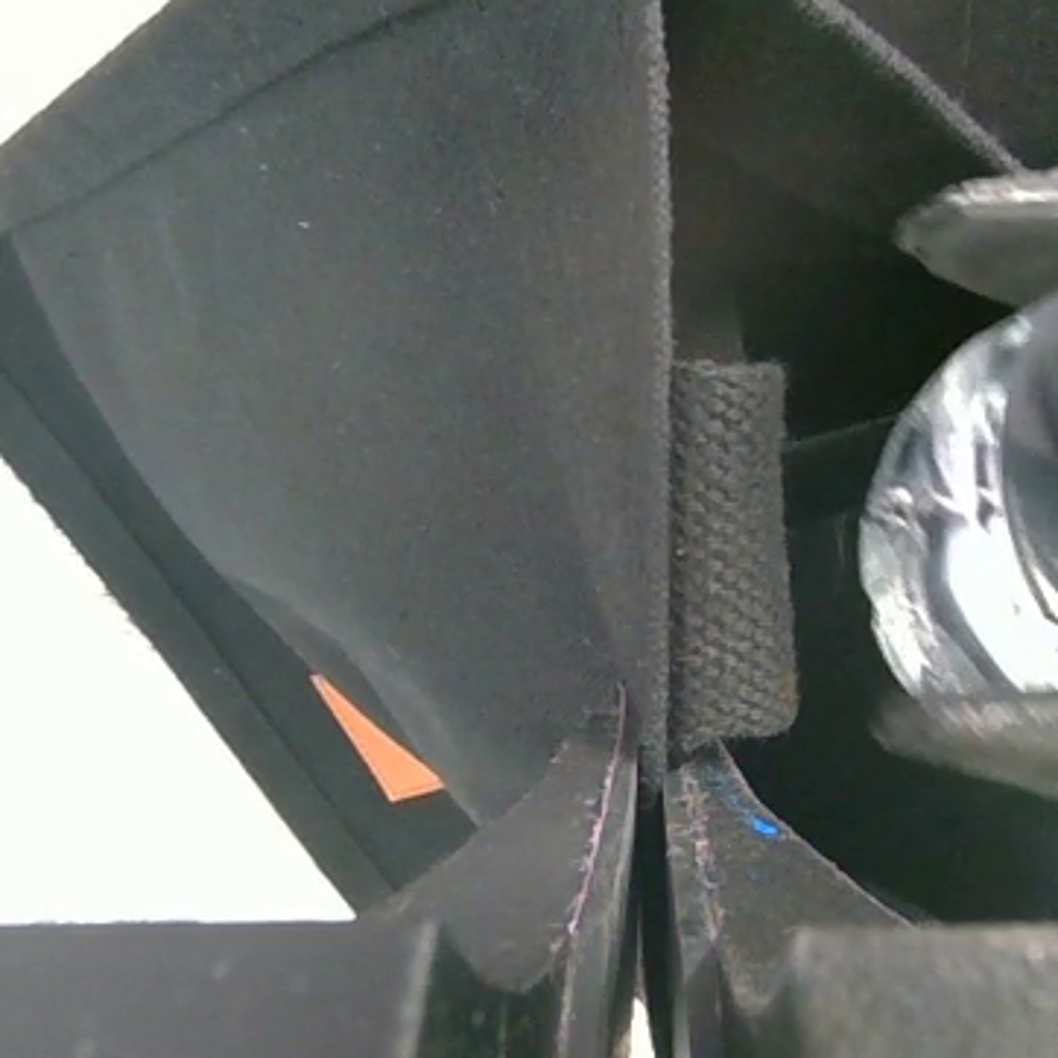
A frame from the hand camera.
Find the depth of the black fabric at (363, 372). 14.8 cm
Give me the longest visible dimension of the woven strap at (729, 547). 3.9 cm
